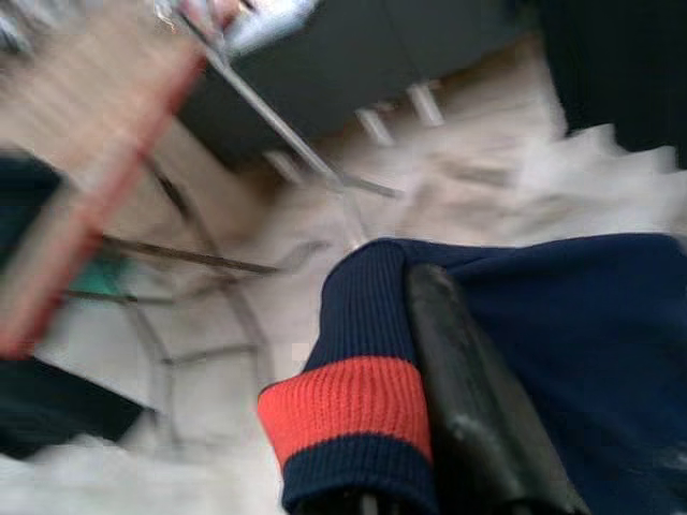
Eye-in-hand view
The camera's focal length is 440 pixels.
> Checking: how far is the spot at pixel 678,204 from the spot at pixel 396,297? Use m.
Somewhere around 1.04 meters.
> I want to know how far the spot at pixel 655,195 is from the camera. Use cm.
About 90 centimeters from the camera.
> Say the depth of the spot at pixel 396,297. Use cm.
Depth: 7 centimeters.
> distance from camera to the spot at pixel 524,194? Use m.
About 1.07 meters from the camera.
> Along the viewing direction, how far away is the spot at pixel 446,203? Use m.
It's roughly 1.20 meters from the lens.
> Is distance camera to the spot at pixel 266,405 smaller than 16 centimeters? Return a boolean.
true
